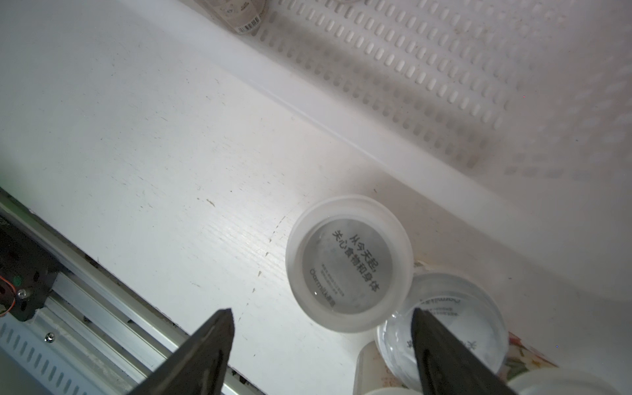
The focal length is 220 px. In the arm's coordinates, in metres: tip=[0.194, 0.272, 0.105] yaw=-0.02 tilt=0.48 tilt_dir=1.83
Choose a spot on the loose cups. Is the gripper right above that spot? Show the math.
Loose cups: pixel (348, 264)
Where the gripper would land: (325, 292)
Gap right in the picture ≈ 0.013 m
Gap up in the picture ≈ 0.015 m
Picture right, in the arm's axes = (cos(yaw), sin(yaw)) = (cos(-0.02), sin(-0.02)) = (1.000, -0.020)
Picture up, in the arm's axes = (-sin(yaw), cos(yaw)) = (0.020, 1.000)
Move = gap right · picture right + gap up · picture up = 0.013 · (1.000, -0.020) + 0.015 · (0.020, 1.000) = (0.013, 0.015) m
Goal = tip + move = (0.194, 0.272) + (0.013, 0.015) = (0.207, 0.287) m
Length of the move = √(0.013² + 0.015²) = 0.01985 m
Lined up (within 0.02 m)? 0.01985 < 0.02, so yes
